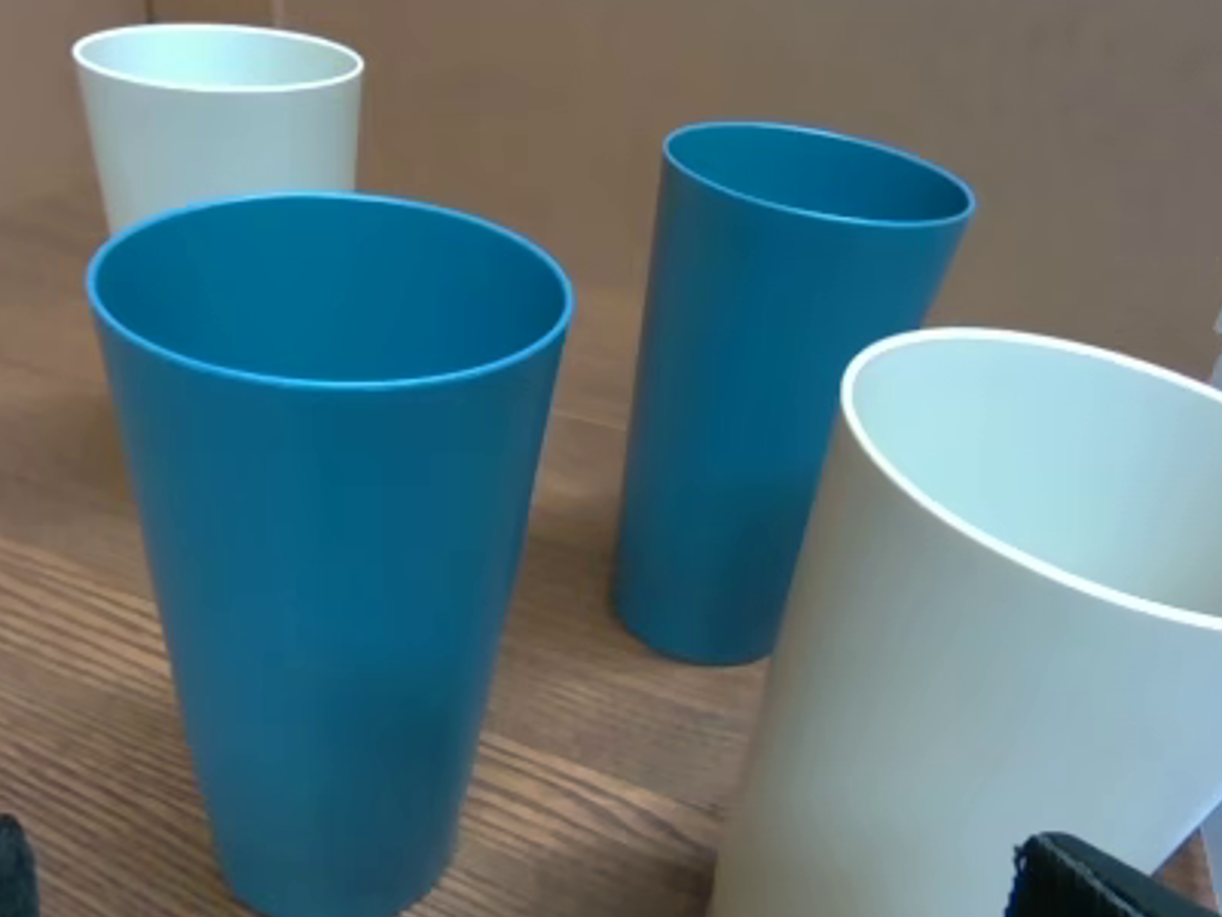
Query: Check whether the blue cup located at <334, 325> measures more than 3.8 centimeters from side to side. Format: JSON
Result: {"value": true}
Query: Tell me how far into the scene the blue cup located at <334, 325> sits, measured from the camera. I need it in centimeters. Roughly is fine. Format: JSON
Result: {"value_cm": 24}
